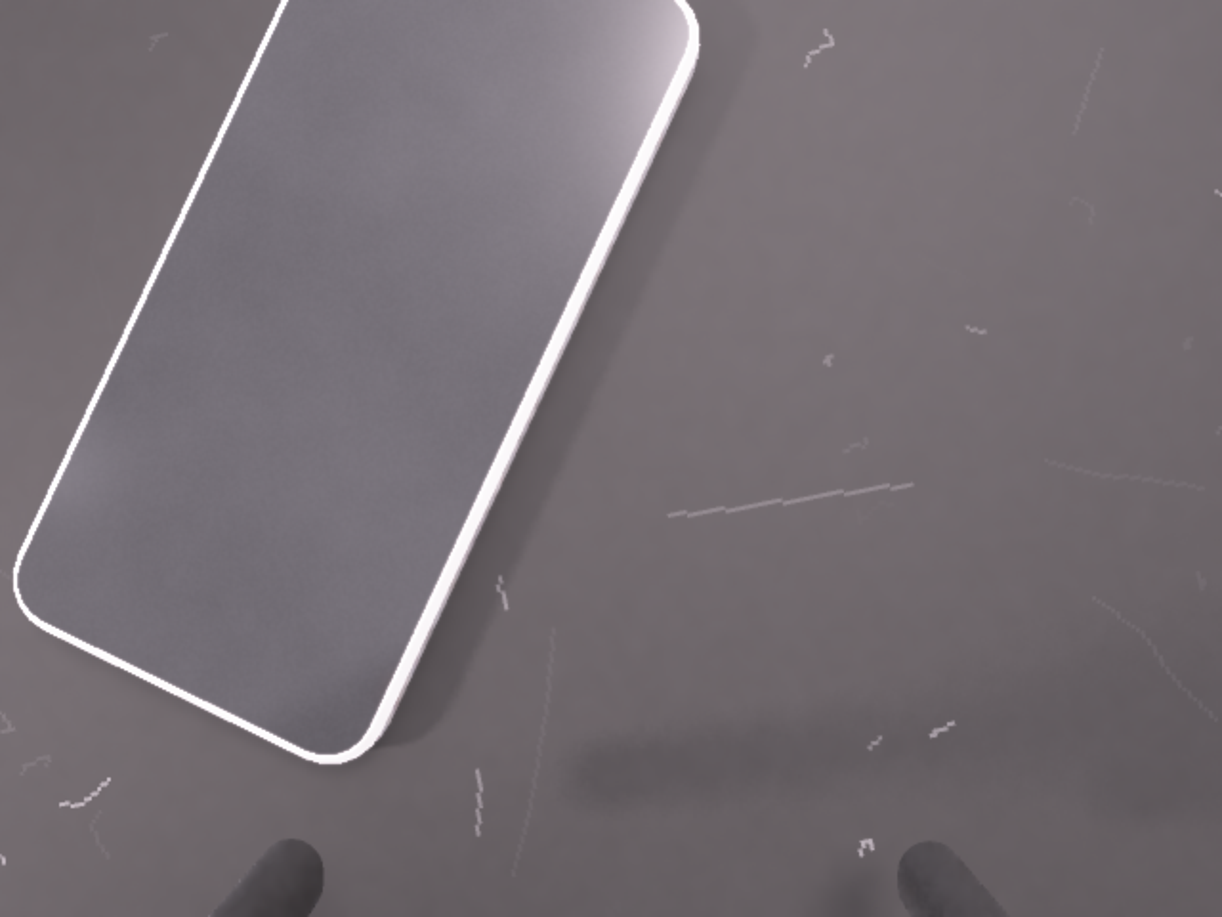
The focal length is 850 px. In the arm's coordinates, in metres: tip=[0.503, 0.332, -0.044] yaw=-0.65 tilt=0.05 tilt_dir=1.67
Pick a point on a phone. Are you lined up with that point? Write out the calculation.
Phone: pixel (348, 350)
Where the gripper would land: (615, 811)
Offset right in the image ≈ -0.050 m
Offset up in the image ≈ 0.087 m
Image right, in the arm's axes = (cos(yaw), sin(yaw)) = (cos(-0.65), sin(-0.65)) = (0.796, -0.605)
Image up, in the arm's axes = (-sin(yaw), cos(yaw)) = (0.605, 0.796)
Move = offset right × image right + offset up × image up = -0.050 × (0.796, -0.605) + 0.087 × (0.605, 0.796) = (0.013, 0.100) m
Target = tip + move = (0.503, 0.332) + (0.013, 0.100) = (0.516, 0.432) m
Distance to move = √(0.013² + 0.100²) = 0.101 m
Lined up (within 0.02 m)? 0.101 ≥ 0.02, so no
